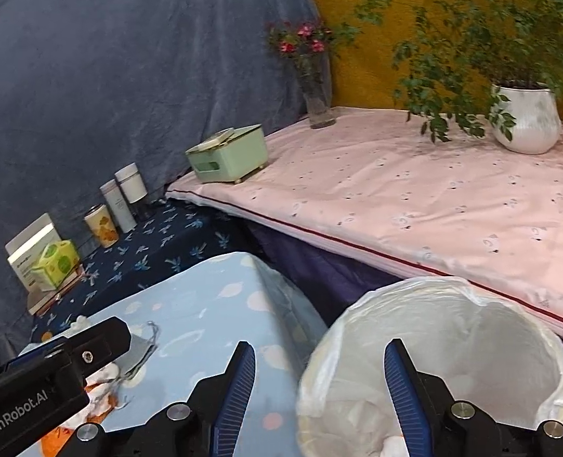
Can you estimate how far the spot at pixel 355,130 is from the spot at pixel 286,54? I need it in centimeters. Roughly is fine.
38 cm

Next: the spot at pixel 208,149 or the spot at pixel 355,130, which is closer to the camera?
The spot at pixel 208,149

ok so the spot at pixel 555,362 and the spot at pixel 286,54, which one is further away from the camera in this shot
The spot at pixel 286,54

